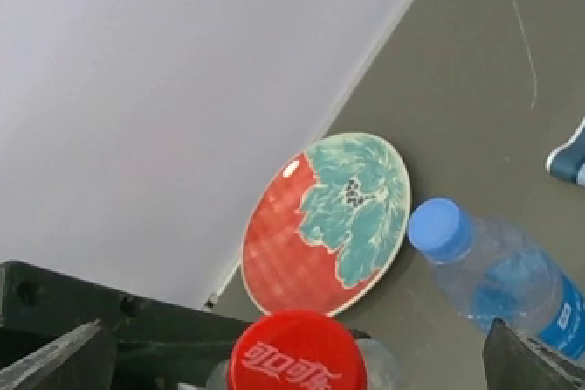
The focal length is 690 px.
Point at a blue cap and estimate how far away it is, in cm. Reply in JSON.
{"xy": [442, 233], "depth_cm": 37.0}
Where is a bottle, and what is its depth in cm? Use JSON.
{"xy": [493, 271], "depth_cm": 39.6}
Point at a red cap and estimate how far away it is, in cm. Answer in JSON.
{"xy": [299, 369], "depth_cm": 14.2}
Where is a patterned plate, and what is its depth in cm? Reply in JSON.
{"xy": [325, 229], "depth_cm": 73.1}
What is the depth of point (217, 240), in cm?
86.3
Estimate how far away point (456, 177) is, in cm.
66.4
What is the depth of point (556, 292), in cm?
42.9
